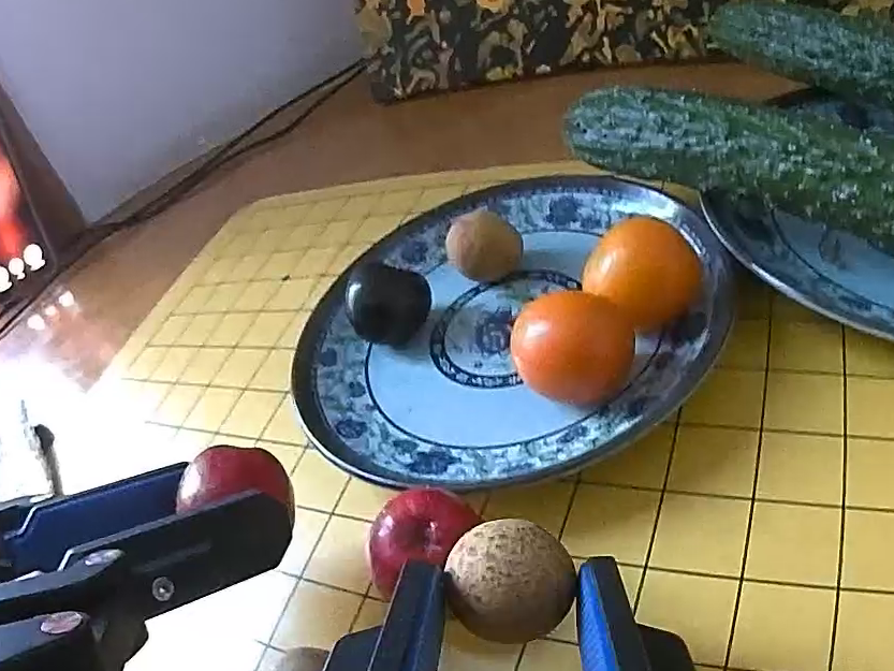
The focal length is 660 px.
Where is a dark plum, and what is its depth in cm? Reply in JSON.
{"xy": [390, 302], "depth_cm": 21.3}
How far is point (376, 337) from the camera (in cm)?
21.9
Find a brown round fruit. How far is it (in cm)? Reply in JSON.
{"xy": [510, 579], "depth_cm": 11.4}
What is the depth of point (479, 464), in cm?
17.9
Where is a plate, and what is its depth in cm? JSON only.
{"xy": [406, 428], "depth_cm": 20.0}
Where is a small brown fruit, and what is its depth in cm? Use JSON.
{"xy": [483, 246], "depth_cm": 22.2}
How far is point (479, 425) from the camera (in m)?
0.193
